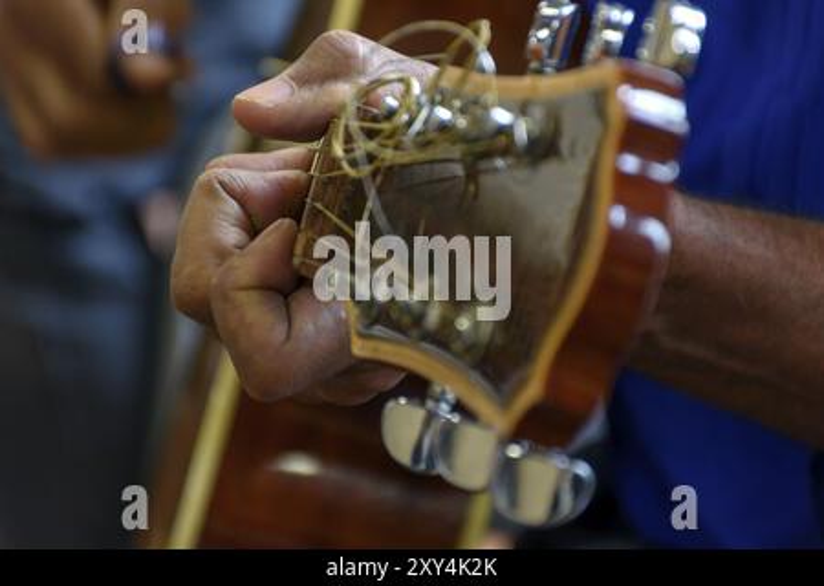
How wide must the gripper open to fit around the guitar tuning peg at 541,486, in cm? 1.5
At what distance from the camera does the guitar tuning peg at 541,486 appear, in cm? 51.7
